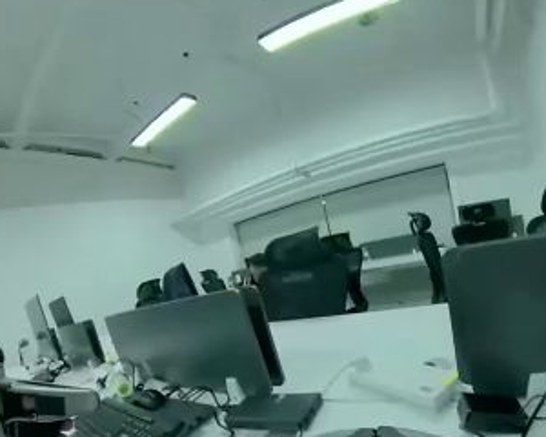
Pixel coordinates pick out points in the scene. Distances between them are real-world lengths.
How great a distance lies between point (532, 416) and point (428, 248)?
67.85 inches

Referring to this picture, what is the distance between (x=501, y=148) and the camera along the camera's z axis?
2399 millimetres

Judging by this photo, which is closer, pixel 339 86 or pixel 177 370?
pixel 177 370

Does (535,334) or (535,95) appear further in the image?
(535,95)

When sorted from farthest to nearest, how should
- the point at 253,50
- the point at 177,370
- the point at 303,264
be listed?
1. the point at 253,50
2. the point at 303,264
3. the point at 177,370

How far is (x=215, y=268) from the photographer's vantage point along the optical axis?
488.8 centimetres

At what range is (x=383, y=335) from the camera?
69.6 cm

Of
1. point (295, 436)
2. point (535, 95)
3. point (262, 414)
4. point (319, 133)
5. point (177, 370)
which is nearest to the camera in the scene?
point (295, 436)

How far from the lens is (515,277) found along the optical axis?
0.791ft

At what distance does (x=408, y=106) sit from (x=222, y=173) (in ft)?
9.134

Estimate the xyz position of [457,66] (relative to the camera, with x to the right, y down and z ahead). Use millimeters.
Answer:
(1754, -1751, 2425)

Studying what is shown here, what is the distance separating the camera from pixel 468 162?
2.648m

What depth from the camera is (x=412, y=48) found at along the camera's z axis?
2.731 metres

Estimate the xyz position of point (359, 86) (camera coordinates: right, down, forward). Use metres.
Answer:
(0.897, -1.579, 3.116)

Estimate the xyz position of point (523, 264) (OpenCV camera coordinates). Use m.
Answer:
(0.295, 0.041, 0.236)

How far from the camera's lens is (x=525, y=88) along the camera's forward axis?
207.1 cm

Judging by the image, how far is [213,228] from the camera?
4920 millimetres

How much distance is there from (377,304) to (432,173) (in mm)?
1787

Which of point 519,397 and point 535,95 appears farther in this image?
point 535,95

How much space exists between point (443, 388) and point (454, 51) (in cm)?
339.2

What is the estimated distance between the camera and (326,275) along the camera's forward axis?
1206 mm

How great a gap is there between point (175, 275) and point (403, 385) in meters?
1.876

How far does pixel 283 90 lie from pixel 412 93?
5.465 ft
